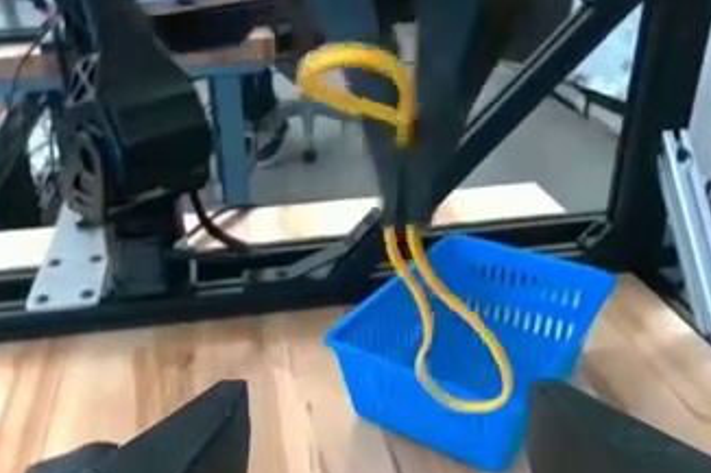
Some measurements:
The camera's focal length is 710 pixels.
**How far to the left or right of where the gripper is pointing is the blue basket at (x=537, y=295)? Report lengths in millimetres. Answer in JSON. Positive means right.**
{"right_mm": 120}

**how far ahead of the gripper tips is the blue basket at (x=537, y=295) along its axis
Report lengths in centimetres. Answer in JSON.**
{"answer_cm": 32.9}

